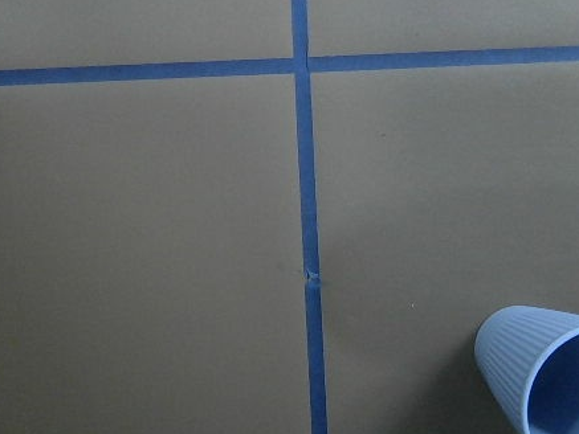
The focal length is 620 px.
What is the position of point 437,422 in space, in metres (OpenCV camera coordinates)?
(0.092, 0.128, 0.392)

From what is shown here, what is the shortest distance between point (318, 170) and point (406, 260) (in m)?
0.08

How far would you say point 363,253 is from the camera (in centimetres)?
38.7

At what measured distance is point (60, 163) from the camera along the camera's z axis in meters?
0.38

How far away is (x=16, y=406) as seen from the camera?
0.38m

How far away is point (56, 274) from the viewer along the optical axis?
0.38 metres

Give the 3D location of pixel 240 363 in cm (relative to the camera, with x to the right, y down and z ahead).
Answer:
(-3.0, 9.1, 38.7)

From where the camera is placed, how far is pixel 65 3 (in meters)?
0.38

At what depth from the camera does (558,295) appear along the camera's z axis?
391mm

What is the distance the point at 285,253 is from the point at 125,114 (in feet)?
0.43

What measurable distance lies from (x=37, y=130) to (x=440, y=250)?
0.26 m

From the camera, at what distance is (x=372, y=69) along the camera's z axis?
0.38 meters

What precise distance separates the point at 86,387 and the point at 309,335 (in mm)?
141

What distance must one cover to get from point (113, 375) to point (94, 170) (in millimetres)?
128

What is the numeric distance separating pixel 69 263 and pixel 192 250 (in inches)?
3.01

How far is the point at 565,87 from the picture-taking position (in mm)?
386

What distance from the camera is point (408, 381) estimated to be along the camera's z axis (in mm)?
391

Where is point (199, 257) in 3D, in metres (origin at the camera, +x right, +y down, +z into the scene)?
(-0.056, 0.025, 0.384)
